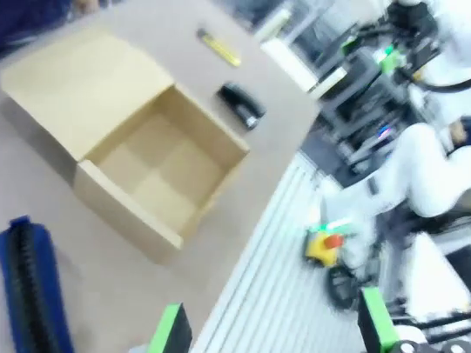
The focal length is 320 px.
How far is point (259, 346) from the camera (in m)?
0.68
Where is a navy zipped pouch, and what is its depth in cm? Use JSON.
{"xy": [32, 304], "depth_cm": 25.5}
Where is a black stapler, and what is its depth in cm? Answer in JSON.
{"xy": [239, 104], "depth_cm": 67.7}
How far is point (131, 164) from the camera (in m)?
0.49
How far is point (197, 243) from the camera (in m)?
0.53
